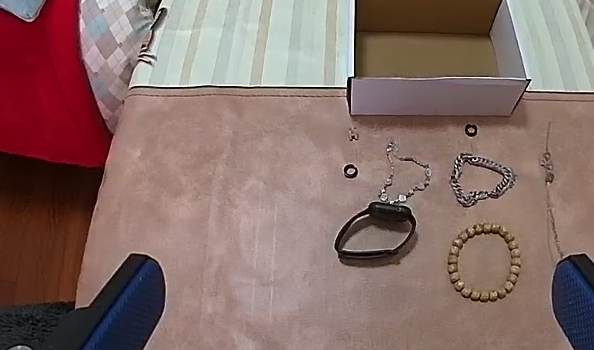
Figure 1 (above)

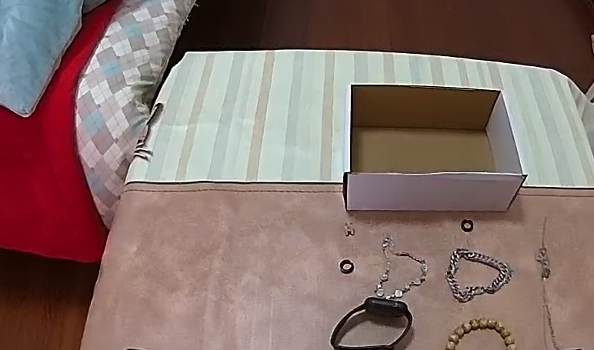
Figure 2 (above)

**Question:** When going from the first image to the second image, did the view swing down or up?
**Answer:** up

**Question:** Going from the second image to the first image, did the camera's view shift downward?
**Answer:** yes

